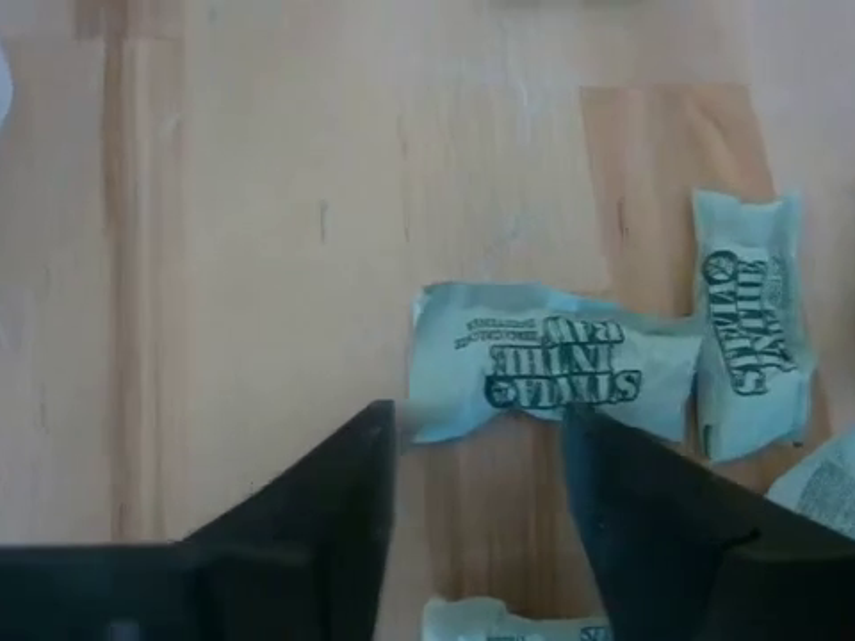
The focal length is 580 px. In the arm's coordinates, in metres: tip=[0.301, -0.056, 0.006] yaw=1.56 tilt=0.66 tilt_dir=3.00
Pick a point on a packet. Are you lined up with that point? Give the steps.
Packet: pixel (556, 364)
Spot straight below the gripper: (482, 426)
Error right in the image ≈ 0.014 m
Error up in the image ≈ 0.011 m
Image right, in the arm's axes = (cos(yaw), sin(yaw)) = (cos(1.56), sin(1.56)) = (0.011, 1.000)
Image up, in the arm's axes = (-sin(yaw), cos(yaw)) = (-1.000, 0.011)
Move = error right × image right + error up × image up = 0.014 × (0.011, 1.000) + 0.011 × (-1.000, 0.011) = (-0.011, 0.014) m
Goal = tip + move = (0.301, -0.056) + (-0.011, 0.014) = (0.290, -0.042) m
Length of the move = √((-0.011)² + 0.014²) = 0.018 m
Lined up (within 0.02 m)? 0.018 < 0.02, so yes
